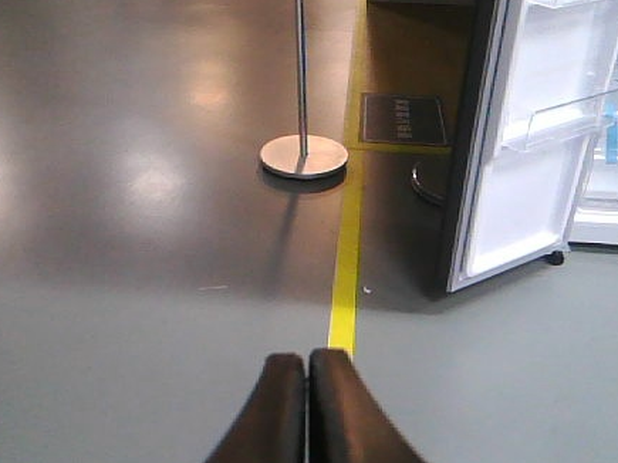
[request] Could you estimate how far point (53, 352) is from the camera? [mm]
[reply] ~1433 millimetres.
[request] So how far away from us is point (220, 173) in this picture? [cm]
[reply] ~210.0 centimetres.
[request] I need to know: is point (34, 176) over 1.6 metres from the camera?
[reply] Yes.
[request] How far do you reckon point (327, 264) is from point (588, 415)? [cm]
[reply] ~66.4 centimetres.
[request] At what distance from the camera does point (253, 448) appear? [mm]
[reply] ~86 millimetres.
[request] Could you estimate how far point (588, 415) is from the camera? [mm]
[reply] ~1307 millimetres.
